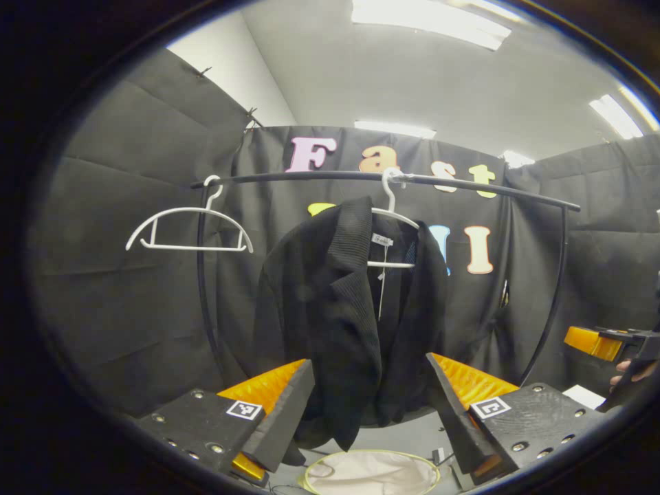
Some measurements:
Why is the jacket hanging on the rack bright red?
The jacket isn't red; it's black.
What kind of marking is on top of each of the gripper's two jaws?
Each jaw has a square black-and-white marker with a blocky pattern on it.
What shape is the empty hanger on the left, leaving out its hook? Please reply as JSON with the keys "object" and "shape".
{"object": "empty hanger", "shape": "semicircle"}
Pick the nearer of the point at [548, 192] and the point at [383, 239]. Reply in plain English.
Looks like the point at [383, 239].
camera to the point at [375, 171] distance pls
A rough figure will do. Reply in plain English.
That's 47 in.
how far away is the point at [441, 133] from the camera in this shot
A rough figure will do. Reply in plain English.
Looks like 91 in.
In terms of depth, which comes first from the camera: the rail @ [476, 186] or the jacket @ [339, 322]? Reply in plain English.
The jacket, I think.
